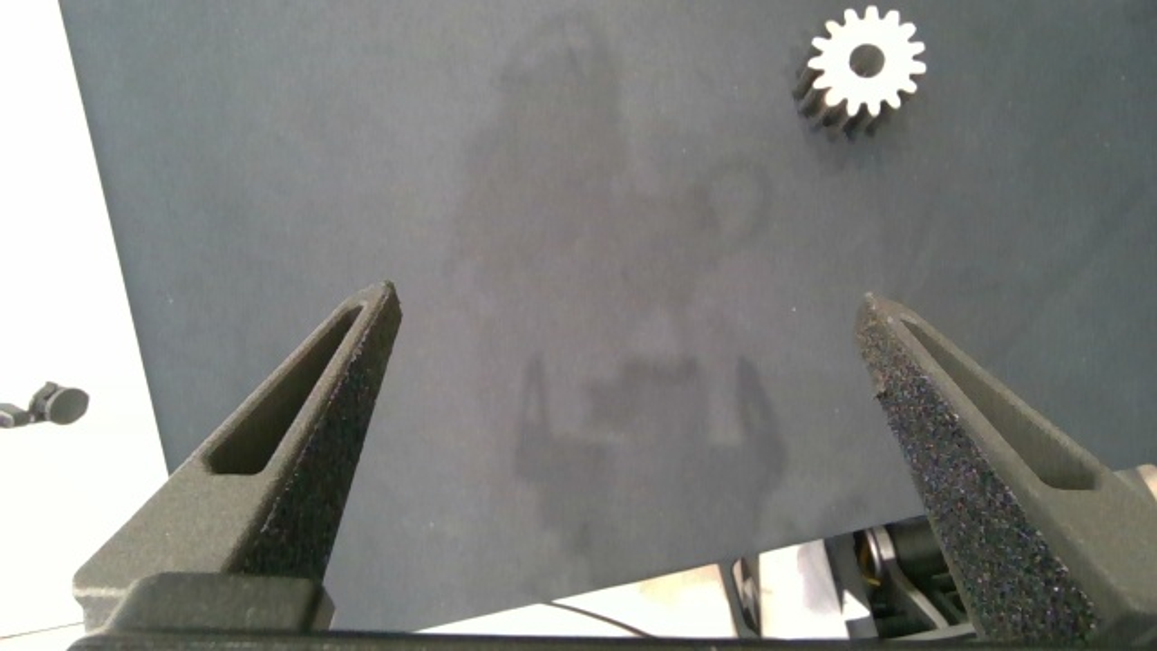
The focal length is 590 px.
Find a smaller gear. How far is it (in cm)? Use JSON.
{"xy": [861, 69], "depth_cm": 27.9}
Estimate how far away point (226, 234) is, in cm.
32.7
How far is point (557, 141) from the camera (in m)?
0.311
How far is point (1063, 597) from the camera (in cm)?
6.9
